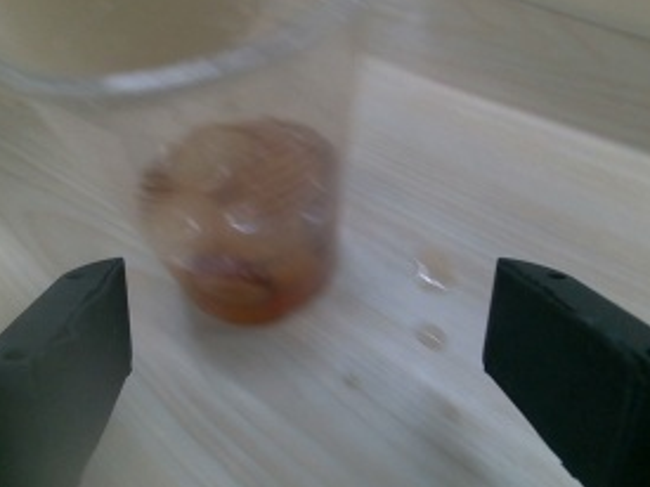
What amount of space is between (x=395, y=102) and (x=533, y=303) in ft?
0.410

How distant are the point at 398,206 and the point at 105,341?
11.2 centimetres

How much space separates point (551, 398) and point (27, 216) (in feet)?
0.578

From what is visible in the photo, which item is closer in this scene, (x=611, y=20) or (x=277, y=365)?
(x=277, y=365)

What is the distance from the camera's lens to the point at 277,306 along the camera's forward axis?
0.147 metres

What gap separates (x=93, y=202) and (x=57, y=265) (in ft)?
0.091

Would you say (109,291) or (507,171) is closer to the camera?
(109,291)

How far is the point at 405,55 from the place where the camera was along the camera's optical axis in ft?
0.697

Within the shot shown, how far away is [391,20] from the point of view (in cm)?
22.5

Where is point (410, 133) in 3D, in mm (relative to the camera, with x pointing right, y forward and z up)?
(30, 189, 39)

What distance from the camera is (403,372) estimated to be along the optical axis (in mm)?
143

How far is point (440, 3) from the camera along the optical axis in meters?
0.229

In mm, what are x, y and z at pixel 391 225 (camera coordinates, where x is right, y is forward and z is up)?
(21, 169, 6)

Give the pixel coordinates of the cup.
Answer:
[237,211]

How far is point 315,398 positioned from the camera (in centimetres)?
14.0

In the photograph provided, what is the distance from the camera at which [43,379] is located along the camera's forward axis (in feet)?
0.208

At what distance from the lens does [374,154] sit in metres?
0.185

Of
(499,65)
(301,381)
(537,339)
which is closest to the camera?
(537,339)
